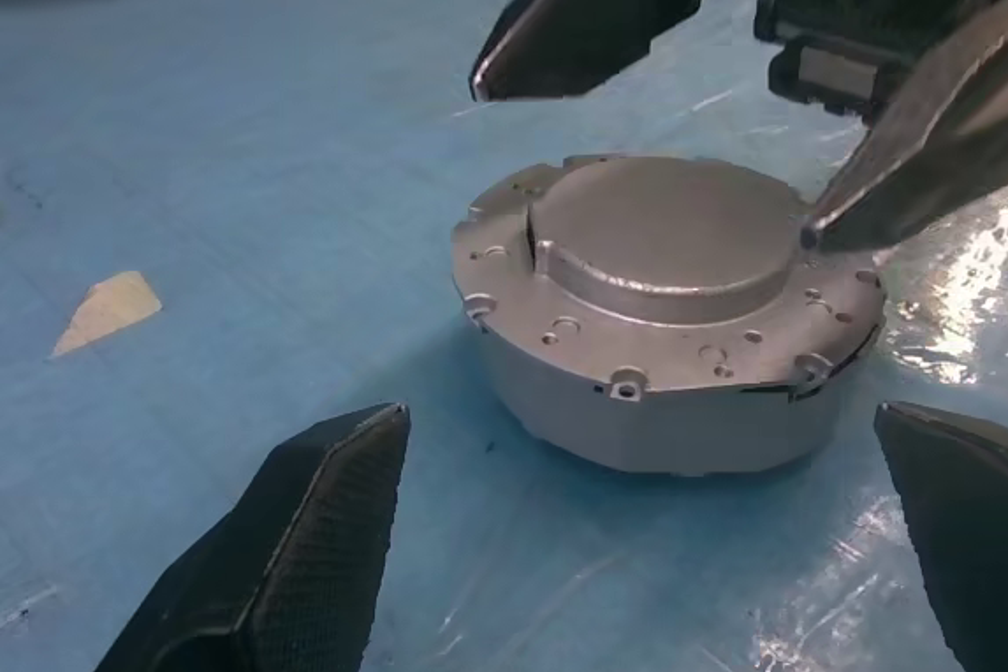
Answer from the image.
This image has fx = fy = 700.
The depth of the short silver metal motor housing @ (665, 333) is 130 millimetres.
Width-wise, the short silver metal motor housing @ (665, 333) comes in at 80 millimetres.
